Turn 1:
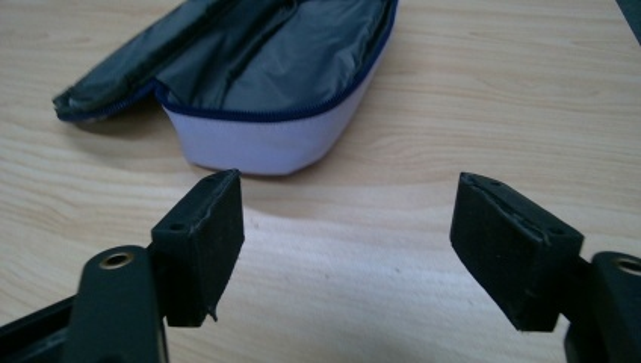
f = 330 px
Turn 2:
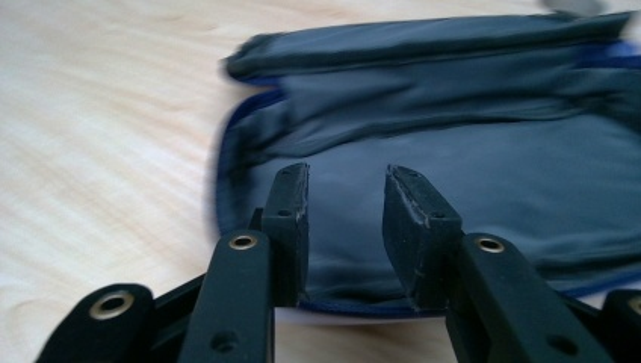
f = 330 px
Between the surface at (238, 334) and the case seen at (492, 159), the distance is 171 millimetres.
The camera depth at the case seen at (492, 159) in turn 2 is 178 millimetres.
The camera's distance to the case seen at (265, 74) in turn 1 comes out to 245 millimetres.
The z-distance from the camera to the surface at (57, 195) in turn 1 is 195 millimetres.
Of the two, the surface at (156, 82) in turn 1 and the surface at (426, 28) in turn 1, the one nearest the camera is the surface at (156, 82) in turn 1.
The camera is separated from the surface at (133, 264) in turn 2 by 150 millimetres.
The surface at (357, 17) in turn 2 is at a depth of 274 millimetres.
